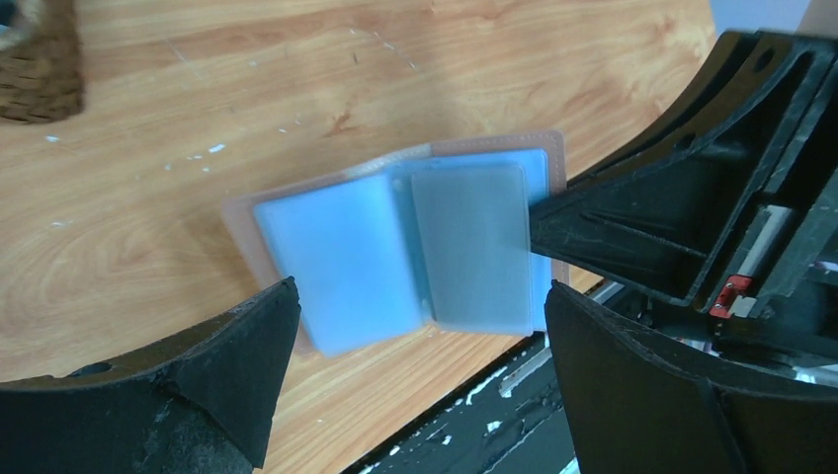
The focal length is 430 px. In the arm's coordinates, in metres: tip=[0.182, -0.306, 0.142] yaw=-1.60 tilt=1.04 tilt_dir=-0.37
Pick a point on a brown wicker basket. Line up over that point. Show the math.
Brown wicker basket: pixel (41, 83)
Where the gripper would land: (357, 284)
Error right in the image ~ -0.124 m
Error up in the image ~ 0.077 m
Image right, in the arm's axes = (cos(yaw), sin(yaw)) = (cos(-1.60), sin(-1.60)) = (-0.029, -1.000)
Image up, in the arm's axes = (-sin(yaw), cos(yaw)) = (1.000, -0.029)
Move = error right * image right + error up * image up = -0.124 * (-0.029, -1.000) + 0.077 * (1.000, -0.029) = (0.081, 0.122) m
Goal = tip + move = (0.182, -0.306) + (0.081, 0.122) = (0.263, -0.184) m
Distance to move = sqrt(0.081**2 + 0.122**2) = 0.146 m
Already lined up (within 0.02 m)? 0.146 >= 0.02, so no
